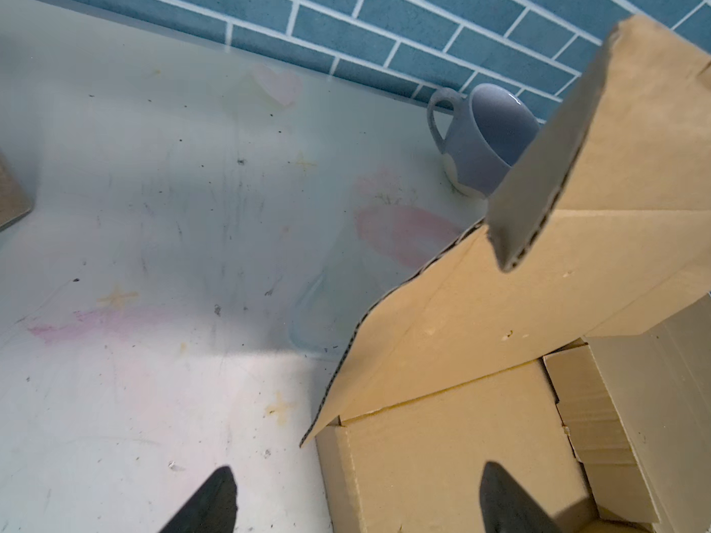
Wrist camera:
Prompt: How far away does the spot at (274,418) sit from the point where this was shot? I need it in m. Answer in JSON.
Response: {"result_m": 0.25}

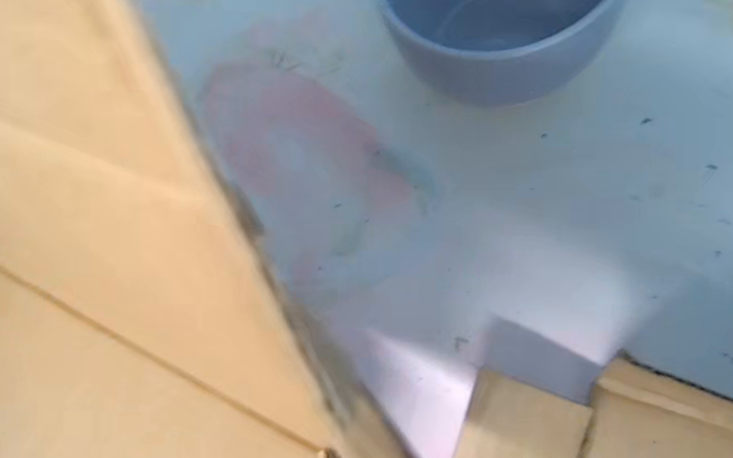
Prompt: How far away does the spot at (506,429) sit from the point where this was shot? I need it in m. Answer in JSON.
Response: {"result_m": 0.25}

